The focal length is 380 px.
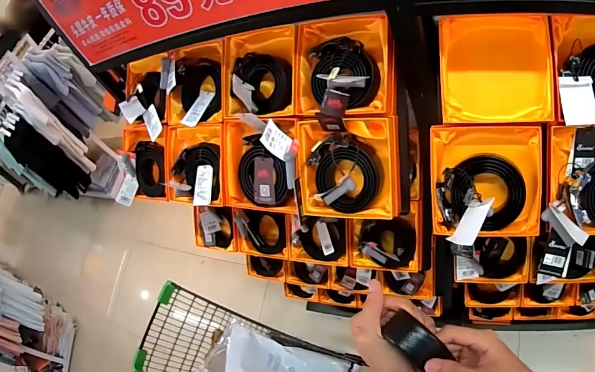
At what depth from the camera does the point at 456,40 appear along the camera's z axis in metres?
0.458

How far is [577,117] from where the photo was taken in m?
0.358

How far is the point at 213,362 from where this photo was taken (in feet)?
4.194

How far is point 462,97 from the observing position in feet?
1.601

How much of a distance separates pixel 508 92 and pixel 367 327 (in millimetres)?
367

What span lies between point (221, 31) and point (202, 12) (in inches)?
3.23

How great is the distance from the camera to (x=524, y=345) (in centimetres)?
127.1

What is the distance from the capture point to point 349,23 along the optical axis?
535mm

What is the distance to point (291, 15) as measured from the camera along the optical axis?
519 mm

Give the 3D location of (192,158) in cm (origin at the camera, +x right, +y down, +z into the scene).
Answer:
(-20.4, -5.0, 71.8)

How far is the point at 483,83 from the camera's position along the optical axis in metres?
0.471

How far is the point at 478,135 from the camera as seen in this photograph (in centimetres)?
46.6

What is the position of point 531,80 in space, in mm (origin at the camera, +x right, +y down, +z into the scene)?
(318, -148, 443)

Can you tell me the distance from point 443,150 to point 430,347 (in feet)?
0.929

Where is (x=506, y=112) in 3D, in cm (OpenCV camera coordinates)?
(28.5, -10.3, 46.7)

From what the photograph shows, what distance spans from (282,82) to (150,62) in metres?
0.377
